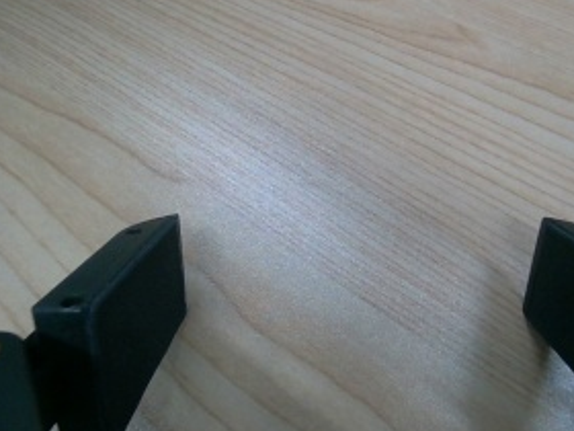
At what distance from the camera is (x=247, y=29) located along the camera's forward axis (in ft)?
0.48

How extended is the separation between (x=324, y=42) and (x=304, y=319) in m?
0.09

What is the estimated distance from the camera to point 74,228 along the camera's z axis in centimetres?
11.5

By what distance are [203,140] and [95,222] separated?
0.117 feet

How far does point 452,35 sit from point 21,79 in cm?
13.6

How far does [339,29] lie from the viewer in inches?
5.71

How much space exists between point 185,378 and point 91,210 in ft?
0.17

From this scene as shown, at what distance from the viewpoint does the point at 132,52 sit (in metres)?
0.14

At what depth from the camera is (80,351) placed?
0.06m

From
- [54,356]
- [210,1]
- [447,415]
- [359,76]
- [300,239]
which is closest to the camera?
[54,356]

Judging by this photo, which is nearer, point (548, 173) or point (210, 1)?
point (548, 173)

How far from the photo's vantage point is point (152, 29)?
0.490 ft

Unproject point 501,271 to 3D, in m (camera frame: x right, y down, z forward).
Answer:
(0.051, 0.013, 0.103)

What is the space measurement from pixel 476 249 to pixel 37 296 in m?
0.10

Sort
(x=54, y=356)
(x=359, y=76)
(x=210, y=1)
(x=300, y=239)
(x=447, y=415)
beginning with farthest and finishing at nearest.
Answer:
(x=210, y=1) > (x=359, y=76) > (x=300, y=239) > (x=447, y=415) > (x=54, y=356)

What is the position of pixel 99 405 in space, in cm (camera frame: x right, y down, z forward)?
(-2.6, 2.7, 6.3)

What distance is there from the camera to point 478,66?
0.13 m

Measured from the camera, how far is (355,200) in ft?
0.37

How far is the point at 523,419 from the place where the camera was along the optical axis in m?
0.09

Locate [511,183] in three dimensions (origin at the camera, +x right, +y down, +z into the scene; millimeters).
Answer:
(59, -8, 114)

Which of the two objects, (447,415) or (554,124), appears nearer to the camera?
(447,415)

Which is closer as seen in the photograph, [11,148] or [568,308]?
[568,308]

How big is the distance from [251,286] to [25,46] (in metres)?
0.11
